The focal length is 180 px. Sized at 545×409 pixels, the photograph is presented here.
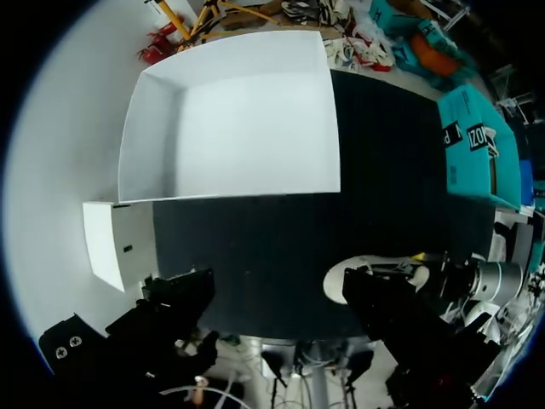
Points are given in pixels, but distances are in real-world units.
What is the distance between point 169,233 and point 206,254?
4.35 inches

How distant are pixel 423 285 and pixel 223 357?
1.802 m

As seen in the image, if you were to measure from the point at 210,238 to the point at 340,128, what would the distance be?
36.6 centimetres

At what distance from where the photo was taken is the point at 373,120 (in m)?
0.327

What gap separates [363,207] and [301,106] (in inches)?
9.80

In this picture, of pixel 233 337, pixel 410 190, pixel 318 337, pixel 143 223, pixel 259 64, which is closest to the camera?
pixel 259 64

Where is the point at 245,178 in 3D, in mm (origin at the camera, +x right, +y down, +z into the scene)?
(-63, -62, 357)

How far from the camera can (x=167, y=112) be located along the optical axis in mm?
350

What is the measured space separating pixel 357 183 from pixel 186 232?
0.389 m

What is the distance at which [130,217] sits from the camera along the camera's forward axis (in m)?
0.705

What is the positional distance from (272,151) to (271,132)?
0.135 ft

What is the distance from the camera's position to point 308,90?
33.1 cm

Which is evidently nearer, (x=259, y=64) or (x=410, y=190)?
(x=259, y=64)

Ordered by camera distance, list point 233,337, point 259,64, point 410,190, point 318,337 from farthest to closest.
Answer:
point 233,337
point 318,337
point 410,190
point 259,64

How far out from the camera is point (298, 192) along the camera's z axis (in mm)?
335

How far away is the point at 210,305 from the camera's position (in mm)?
393

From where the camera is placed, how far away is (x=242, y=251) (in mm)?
371

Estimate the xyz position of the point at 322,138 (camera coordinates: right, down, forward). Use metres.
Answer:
(0.092, -0.143, 0.338)

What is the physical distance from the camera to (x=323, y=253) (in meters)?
0.359

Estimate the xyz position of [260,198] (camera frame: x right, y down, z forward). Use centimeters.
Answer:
(-3.4, -2.0, 35.8)

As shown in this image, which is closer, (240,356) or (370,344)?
(370,344)

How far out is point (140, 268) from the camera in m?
0.754
